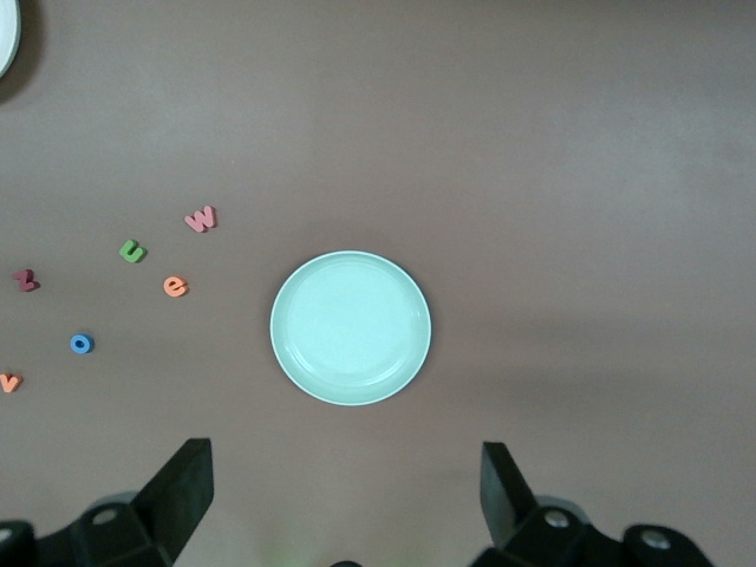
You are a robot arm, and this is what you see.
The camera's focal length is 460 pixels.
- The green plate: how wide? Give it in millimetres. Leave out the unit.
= 199
